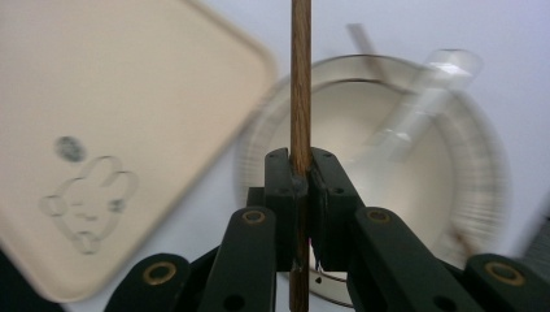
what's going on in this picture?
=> a black gripper is holding a thin wooden stick over a pale surface, with a cream tray with a cartoon animal drawing on the left and a blurry round dish with a clear, long object on it behind.
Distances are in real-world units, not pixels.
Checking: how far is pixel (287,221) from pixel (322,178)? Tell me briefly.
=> I'd say 1.7 centimeters.
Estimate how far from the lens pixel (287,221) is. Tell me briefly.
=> I'd say 7.8 centimeters.
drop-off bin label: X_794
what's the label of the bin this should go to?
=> it should go to the bin labelled X_794.
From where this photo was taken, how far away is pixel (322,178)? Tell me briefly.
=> Roughly 8.6 centimeters.
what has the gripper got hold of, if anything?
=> a thin brown wooden stick
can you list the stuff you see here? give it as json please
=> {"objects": ["black gripper", "thin wooden stick", "cream tray with a cartoon animal drawing", "round dish with a dark rim line", "clear long object", "blurry brown stick behind the gripper"]}
